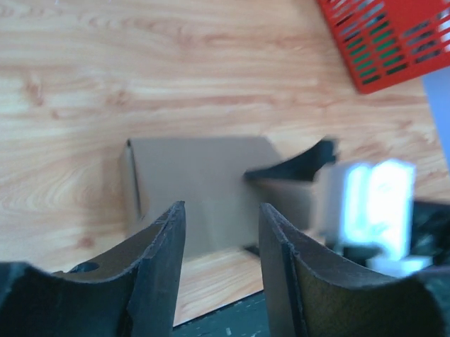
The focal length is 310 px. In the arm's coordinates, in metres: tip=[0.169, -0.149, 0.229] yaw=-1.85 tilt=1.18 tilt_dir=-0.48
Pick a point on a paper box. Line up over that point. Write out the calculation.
Paper box: pixel (198, 179)
Going straight down, the gripper lands at: (133, 229)
Error right in the image ~ 0.041 m
Error up in the image ~ 0.044 m
Image right, in the arm's axes = (cos(yaw), sin(yaw)) = (cos(-1.85), sin(-1.85)) = (-0.276, -0.961)
Image up, in the arm's axes = (-sin(yaw), cos(yaw)) = (0.961, -0.276)
Move = error right * image right + error up * image up = 0.041 * (-0.276, -0.961) + 0.044 * (0.961, -0.276) = (0.031, -0.052) m
Target = tip + move = (0.169, -0.149) + (0.031, -0.052) = (0.200, -0.201) m
Distance to move = sqrt(0.031**2 + (-0.052)**2) = 0.061 m
Lined up before moving (within 0.02 m)? 0.061 >= 0.02, so no
